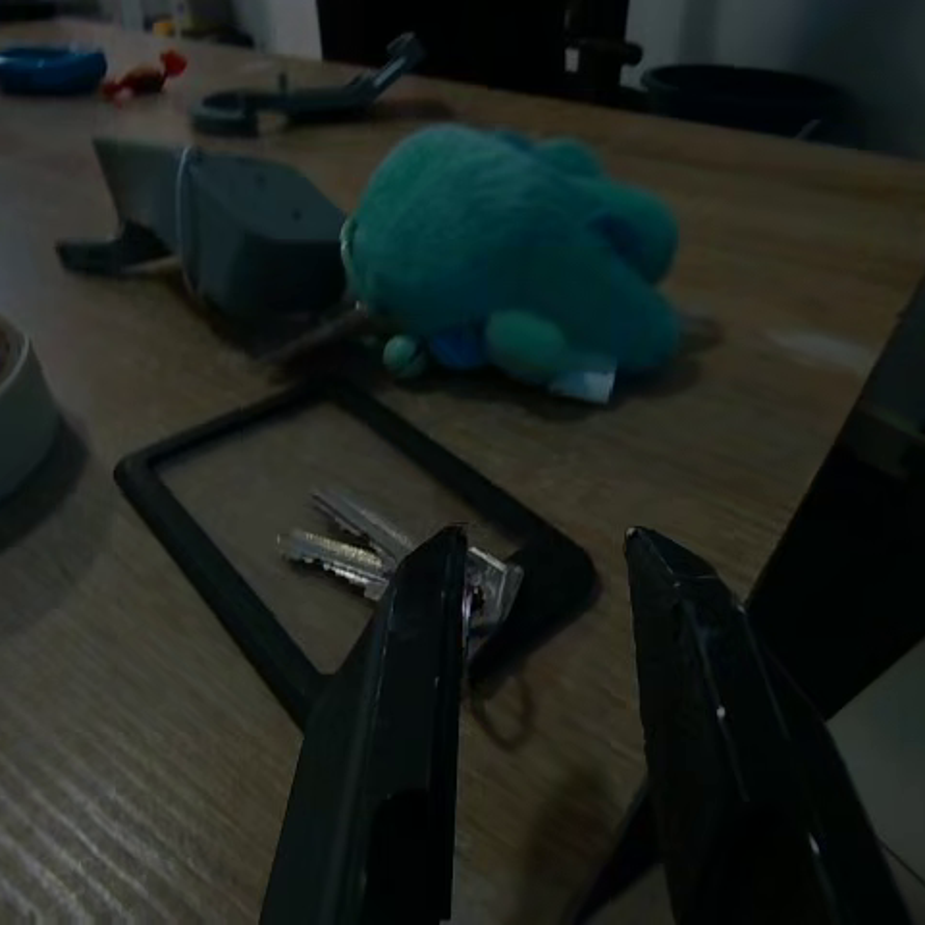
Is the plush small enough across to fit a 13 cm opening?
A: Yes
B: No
A
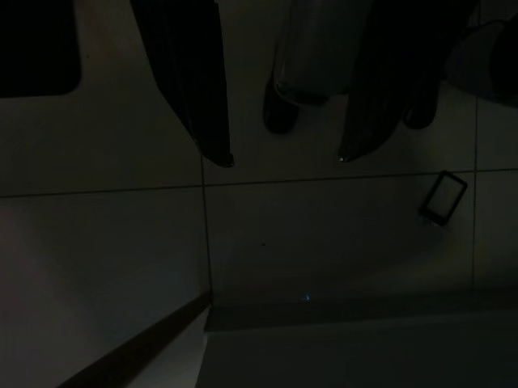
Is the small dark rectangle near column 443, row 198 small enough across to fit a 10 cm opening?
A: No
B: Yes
B
